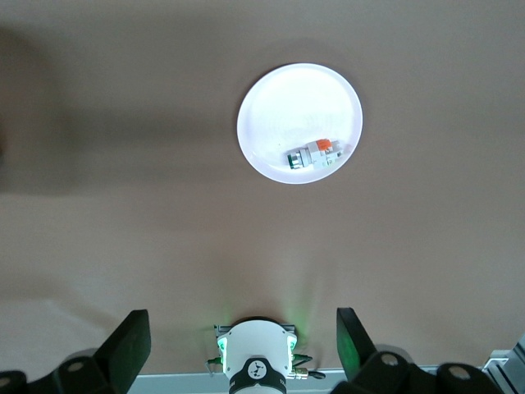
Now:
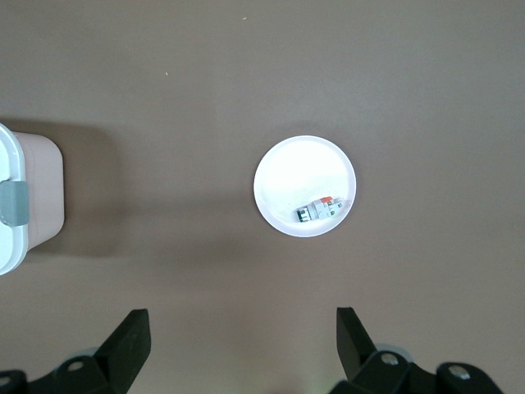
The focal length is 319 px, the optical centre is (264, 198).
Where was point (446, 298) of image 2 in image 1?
[429, 240]
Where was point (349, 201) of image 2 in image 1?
[351, 146]
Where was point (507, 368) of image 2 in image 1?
[463, 292]
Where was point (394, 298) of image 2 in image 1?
[378, 240]
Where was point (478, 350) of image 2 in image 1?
[444, 281]
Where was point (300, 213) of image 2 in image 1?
[291, 159]
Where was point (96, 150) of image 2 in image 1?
[18, 65]
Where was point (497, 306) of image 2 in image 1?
[474, 248]
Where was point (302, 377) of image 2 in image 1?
[279, 300]
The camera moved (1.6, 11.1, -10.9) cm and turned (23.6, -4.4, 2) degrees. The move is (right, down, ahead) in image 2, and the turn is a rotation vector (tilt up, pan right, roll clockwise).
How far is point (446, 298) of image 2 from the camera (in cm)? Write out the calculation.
Same point in image 1: (429, 240)
Lens distortion: small
Without the rotation = (429, 240) rotated by (-23.6, 4.4, -2) degrees = (496, 389)
Parallax in y = 389 - 298 = 91 px
Pixels from centre = 389 - 198 = 191 px
Depth = (focal length * move down - pixels from centre * move ahead) / parallax = (319 * 11.1 - 191 * (-10.9)) / 91 = (3540.9 - (-2081.9)) / 91 = 5622.8 / 91 = 61.8 cm
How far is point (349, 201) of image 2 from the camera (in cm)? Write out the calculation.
Same point in image 1: (351, 146)
Lens distortion: small
Without the rotation = (351, 146) rotated by (-23.6, 4.4, -2) degrees = (380, 276)
Parallax in y = 276 - 201 = 75 px
Pixels from centre = 276 - 198 = 78 px
Depth = (focal length * move down - pixels from centre * move ahead) / parallax = (319 * 11.1 - 78 * (-10.9)) / 75 = (3540.9 - (-850.2)) / 75 = 4391.1 / 75 = 58.5 cm
